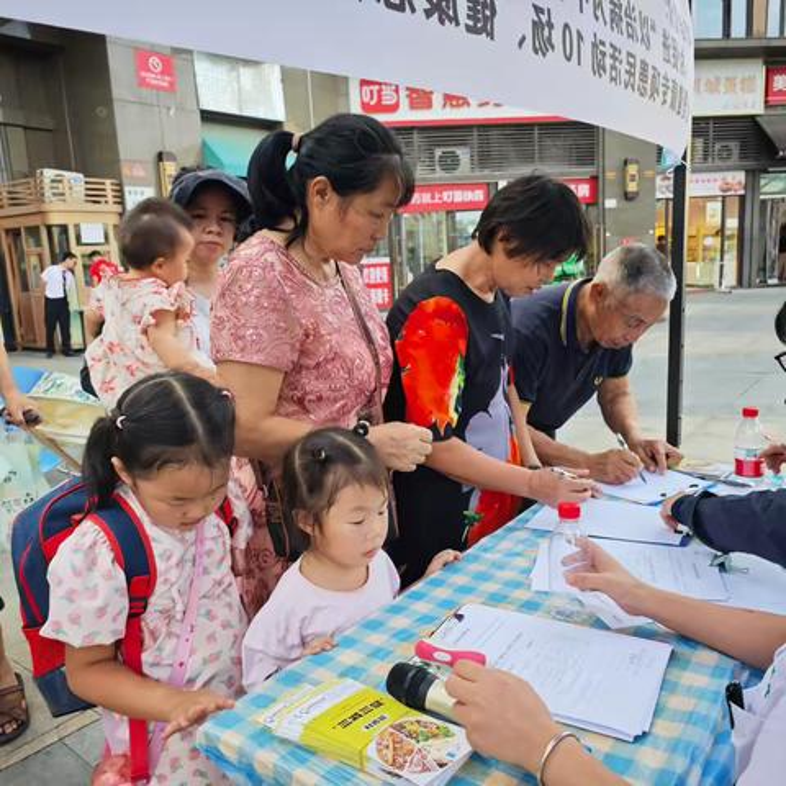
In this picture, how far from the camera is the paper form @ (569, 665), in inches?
61 inches or so.
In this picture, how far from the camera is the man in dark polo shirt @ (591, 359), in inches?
98 inches or so.
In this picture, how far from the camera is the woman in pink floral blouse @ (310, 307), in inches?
73 inches or so.
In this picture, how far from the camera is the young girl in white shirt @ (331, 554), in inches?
69 inches or so.
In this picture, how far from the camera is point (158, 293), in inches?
103 inches or so.
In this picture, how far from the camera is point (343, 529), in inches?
69 inches or so.
